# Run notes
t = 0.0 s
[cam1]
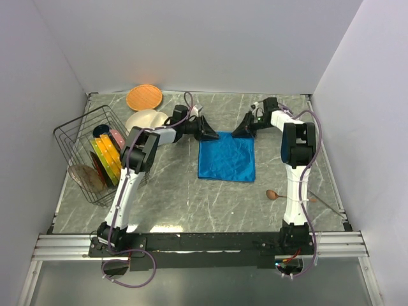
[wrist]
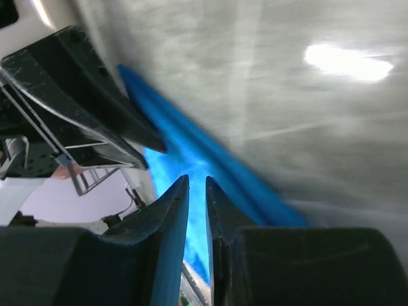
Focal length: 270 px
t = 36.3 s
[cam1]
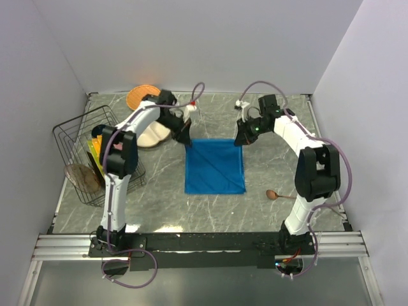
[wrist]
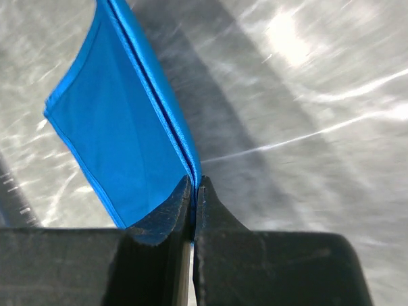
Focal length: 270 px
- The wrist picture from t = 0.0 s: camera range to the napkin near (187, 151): 16.9 cm
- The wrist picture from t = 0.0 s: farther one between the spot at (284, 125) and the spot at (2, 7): The spot at (2, 7)
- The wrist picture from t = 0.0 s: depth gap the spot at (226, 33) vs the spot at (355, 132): 2.7 cm
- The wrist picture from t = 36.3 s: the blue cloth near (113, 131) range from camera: 29.9 cm
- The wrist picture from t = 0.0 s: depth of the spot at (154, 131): 20.4 cm
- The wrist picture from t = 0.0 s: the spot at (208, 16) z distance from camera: 9.8 cm
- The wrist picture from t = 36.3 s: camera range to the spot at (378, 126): 19.3 cm
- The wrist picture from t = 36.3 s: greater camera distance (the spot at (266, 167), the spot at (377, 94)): The spot at (266, 167)
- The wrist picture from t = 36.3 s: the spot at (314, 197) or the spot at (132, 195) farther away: The spot at (132, 195)
